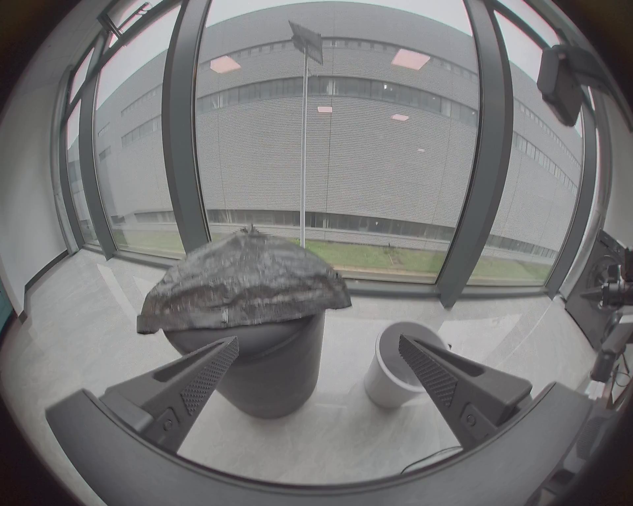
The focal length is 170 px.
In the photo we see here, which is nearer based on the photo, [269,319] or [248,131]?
[269,319]

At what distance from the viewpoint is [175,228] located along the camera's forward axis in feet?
2.998

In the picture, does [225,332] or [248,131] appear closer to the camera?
[225,332]

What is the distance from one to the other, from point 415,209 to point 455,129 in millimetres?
431

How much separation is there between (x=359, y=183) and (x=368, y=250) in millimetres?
344

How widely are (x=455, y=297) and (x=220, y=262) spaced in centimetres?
106.4

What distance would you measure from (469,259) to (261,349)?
0.904 m

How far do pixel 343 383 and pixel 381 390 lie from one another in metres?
0.170

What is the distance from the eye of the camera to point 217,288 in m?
0.228

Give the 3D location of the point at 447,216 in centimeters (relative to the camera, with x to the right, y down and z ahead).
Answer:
(65.9, -19.0, 72.0)

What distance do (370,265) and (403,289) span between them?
0.233 metres

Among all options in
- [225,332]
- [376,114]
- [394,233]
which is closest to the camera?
[225,332]

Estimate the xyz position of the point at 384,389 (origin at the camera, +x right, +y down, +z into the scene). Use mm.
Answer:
(185, 372, 373)

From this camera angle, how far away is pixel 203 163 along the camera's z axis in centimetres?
72.0

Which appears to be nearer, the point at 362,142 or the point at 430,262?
the point at 362,142

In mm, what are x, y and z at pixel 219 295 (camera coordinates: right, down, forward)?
(-139, 60, 221)

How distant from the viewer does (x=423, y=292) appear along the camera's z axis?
86.5 cm

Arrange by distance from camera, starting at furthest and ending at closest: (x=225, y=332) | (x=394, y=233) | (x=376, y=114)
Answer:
(x=394, y=233) > (x=376, y=114) > (x=225, y=332)

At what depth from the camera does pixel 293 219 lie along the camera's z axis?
2.705ft

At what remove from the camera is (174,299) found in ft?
0.672

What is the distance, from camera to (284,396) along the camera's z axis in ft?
0.980

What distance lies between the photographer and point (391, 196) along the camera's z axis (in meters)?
0.717

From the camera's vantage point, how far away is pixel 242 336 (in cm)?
19.3
